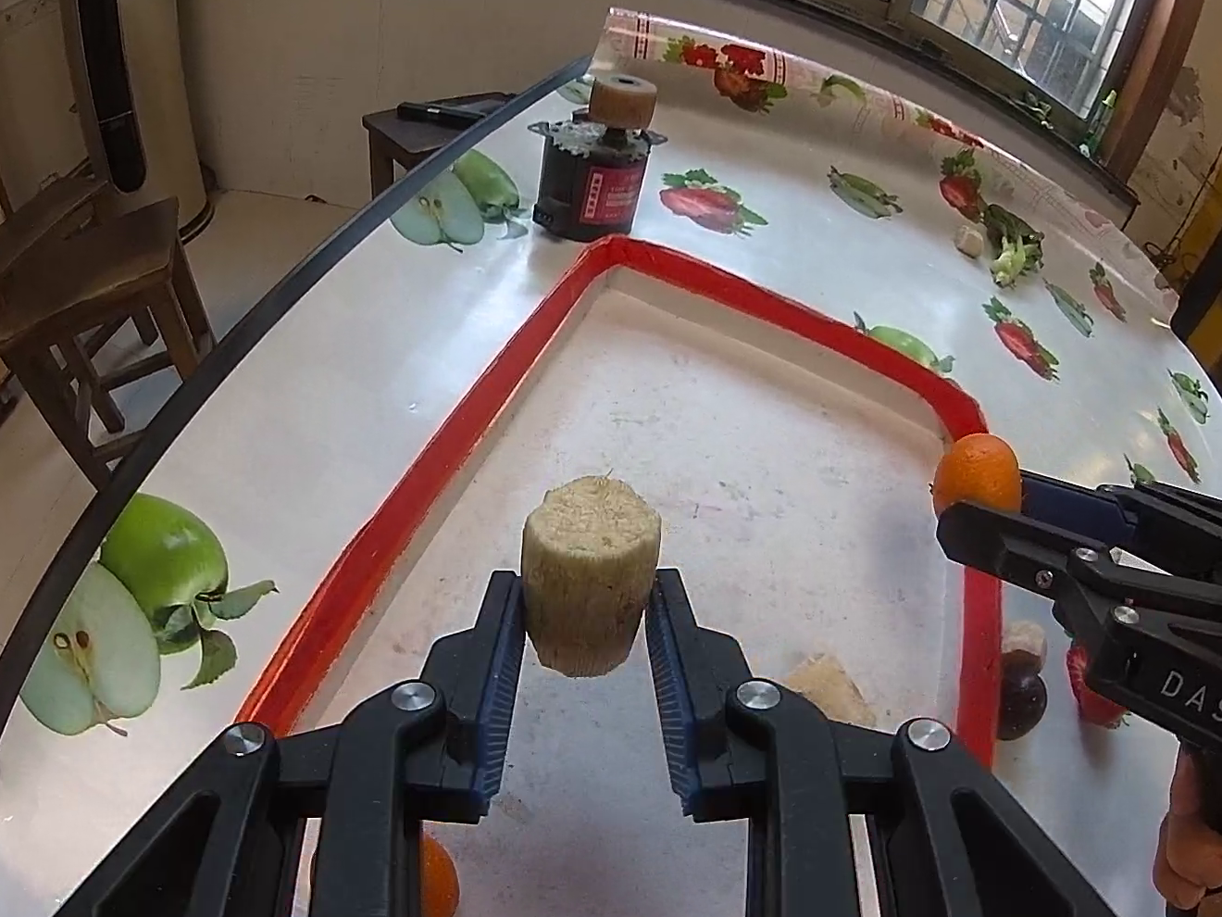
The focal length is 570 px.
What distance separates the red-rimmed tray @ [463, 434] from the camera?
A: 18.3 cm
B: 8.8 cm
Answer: A
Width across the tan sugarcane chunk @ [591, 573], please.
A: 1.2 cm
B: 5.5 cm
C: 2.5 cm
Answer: C
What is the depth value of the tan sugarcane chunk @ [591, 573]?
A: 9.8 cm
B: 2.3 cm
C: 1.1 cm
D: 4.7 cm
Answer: A
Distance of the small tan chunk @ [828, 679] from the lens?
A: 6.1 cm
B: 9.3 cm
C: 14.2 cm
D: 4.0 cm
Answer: C
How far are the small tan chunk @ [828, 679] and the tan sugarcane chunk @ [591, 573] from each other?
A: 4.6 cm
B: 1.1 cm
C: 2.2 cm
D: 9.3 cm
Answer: D
